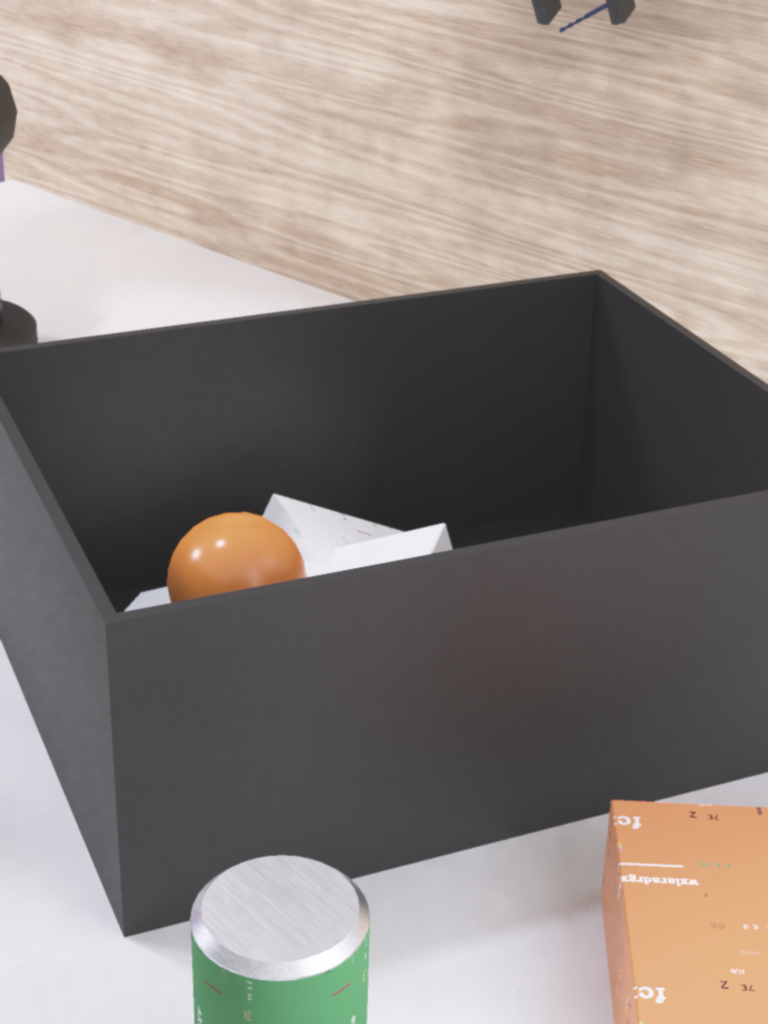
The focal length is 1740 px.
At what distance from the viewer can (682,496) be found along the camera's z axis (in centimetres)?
104.0

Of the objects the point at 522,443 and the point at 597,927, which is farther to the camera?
the point at 522,443

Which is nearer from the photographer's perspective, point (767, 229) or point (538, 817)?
point (538, 817)

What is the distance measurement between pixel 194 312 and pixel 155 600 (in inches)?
21.24

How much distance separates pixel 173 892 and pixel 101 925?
3.9 cm

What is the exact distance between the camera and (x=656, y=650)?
848 millimetres

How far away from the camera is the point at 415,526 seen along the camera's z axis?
1.13 meters

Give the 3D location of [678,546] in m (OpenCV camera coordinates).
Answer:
(0.140, 0.016, 0.823)

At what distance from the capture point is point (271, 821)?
0.80m

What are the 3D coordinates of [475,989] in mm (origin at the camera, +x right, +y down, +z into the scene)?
(41, 213, 774)

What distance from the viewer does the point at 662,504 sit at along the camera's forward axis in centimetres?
106.3

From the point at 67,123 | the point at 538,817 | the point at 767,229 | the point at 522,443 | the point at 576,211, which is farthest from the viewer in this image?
the point at 67,123

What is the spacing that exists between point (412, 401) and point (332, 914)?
0.50 m

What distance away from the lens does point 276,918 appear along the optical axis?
0.63 m

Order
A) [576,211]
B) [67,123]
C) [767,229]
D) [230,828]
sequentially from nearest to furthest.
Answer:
[230,828], [767,229], [576,211], [67,123]

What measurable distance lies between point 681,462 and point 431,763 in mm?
301

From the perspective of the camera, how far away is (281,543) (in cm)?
84.8

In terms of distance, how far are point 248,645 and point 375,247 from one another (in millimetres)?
767

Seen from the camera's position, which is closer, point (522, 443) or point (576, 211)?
point (522, 443)

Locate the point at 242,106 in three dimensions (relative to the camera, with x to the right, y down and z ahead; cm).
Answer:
(-12.3, -35.3, 151.1)

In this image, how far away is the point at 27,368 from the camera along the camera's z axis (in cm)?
97.0

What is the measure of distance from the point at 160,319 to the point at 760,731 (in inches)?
28.51

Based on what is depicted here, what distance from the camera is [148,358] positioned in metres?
1.00
